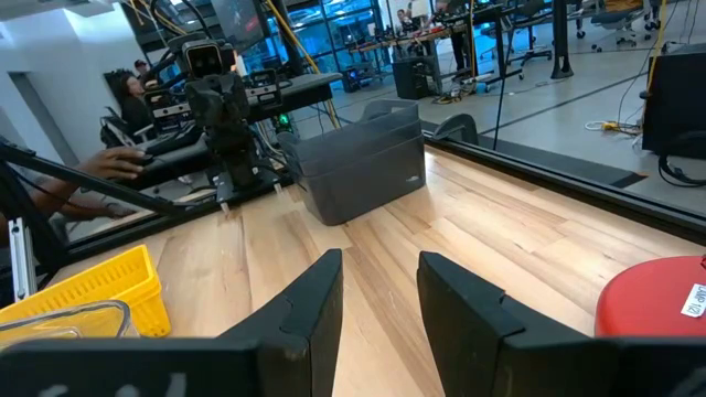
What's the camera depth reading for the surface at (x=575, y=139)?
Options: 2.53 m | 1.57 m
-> 2.53 m
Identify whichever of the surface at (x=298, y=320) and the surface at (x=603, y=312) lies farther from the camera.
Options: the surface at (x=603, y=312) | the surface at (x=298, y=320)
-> the surface at (x=603, y=312)
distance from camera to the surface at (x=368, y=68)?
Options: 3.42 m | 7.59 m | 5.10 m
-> 5.10 m
